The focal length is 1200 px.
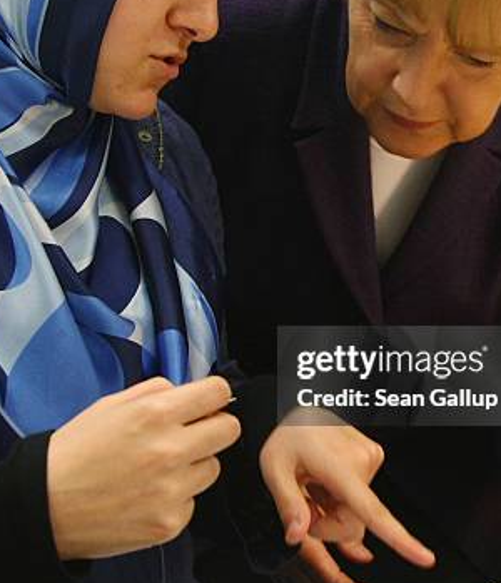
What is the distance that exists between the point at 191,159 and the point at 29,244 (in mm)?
265

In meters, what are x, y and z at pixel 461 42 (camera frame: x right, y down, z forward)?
(0.18, -0.21, 1.01)

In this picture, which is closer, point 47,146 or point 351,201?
point 47,146

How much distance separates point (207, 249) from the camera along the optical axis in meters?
1.09

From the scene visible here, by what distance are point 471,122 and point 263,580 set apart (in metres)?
0.45

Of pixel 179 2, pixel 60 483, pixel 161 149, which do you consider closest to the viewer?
pixel 60 483

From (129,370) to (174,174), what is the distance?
0.71ft

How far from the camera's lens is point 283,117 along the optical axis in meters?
1.22

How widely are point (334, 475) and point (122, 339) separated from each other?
0.65 ft

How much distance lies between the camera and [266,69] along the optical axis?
1.22 meters

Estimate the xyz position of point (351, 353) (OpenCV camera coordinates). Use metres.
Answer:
(0.10, 0.06, 1.23)

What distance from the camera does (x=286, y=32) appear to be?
1.22m

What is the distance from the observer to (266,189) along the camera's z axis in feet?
4.02

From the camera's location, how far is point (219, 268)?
3.68ft

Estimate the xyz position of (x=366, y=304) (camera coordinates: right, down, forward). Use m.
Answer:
(0.12, 0.01, 1.21)

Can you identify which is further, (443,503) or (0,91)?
(443,503)

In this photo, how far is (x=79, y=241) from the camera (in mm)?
986

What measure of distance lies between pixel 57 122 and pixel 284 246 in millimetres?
344

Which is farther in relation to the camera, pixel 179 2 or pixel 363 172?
pixel 363 172

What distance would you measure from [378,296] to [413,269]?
5cm

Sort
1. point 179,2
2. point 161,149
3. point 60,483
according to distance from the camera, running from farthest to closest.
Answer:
point 161,149
point 179,2
point 60,483

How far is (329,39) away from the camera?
121cm

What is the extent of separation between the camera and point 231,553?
106 cm
